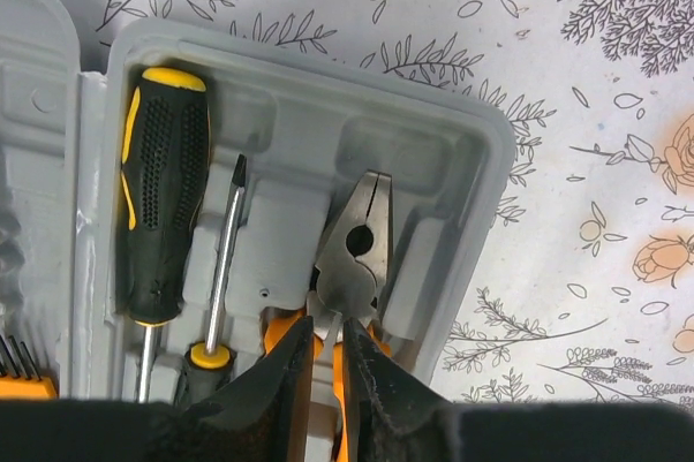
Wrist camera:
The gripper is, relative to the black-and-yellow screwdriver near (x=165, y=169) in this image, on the right.
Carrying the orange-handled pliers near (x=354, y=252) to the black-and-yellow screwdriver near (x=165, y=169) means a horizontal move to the left in the frame.
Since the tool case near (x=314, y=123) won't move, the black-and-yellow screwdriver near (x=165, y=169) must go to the right in the image to meet it.
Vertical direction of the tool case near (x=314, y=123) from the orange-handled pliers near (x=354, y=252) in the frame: up
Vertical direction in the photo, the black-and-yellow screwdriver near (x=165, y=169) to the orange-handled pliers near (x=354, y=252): down.
